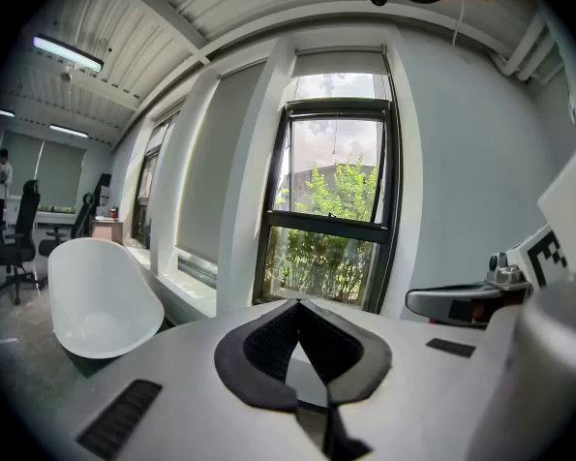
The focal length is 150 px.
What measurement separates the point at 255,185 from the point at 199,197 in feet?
1.876

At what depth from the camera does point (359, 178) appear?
0.842 meters

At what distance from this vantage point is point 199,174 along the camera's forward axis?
3.452 feet

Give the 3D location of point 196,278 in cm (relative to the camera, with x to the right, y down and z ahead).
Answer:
(-83.9, 43.5, 119.7)

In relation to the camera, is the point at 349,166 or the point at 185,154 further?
the point at 185,154

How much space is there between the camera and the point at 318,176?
0.936 meters

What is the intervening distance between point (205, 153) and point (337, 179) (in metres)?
1.048

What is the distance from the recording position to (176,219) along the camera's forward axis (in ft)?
3.857

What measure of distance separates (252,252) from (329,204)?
1.853ft

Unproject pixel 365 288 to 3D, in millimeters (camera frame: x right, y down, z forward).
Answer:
(507, 385, 860)

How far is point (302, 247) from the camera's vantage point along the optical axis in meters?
1.012

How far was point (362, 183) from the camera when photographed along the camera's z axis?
32.89 inches

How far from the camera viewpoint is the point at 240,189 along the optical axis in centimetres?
66.8

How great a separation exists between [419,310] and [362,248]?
0.849 metres

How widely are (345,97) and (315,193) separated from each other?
70.7 centimetres

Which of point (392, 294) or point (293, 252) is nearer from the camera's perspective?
point (392, 294)

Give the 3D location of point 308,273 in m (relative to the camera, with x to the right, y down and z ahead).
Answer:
(0.140, 0.303, 0.999)

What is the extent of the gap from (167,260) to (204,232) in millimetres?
556

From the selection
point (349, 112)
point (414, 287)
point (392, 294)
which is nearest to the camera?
point (414, 287)

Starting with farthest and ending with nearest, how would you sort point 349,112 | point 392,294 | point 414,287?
1. point 349,112
2. point 392,294
3. point 414,287

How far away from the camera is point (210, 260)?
98.6 cm

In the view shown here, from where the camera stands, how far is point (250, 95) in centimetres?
88.8

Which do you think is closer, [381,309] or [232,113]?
[381,309]
